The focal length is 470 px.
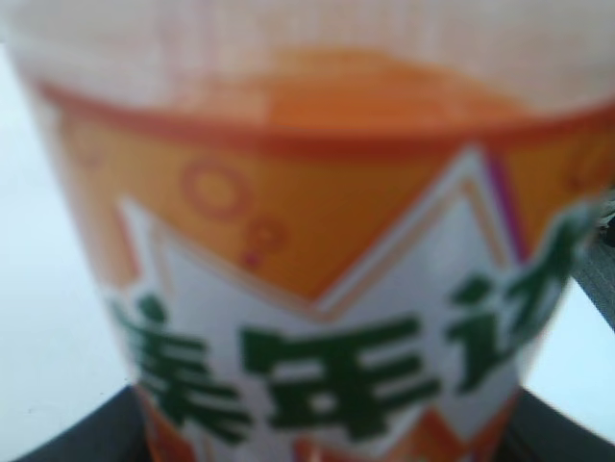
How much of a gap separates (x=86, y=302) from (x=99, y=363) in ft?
0.102

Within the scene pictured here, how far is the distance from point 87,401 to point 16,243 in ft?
0.333

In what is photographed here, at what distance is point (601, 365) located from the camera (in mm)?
167

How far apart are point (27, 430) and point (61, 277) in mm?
67

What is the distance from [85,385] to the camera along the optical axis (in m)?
0.162

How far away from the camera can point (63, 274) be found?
0.203 m

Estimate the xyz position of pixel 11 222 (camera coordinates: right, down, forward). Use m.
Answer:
(-0.144, 0.004, 0.232)

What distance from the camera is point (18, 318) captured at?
0.189 m

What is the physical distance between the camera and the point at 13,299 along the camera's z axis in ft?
0.646

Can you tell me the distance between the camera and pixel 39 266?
20.9cm

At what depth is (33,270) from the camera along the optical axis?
0.680 ft

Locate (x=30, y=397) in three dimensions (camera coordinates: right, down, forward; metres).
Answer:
(-0.094, 0.062, 0.162)

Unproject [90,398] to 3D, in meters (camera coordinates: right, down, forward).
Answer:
(-0.072, 0.061, 0.158)

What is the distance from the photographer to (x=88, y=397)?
15.9 cm

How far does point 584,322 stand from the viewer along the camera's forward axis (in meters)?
0.181
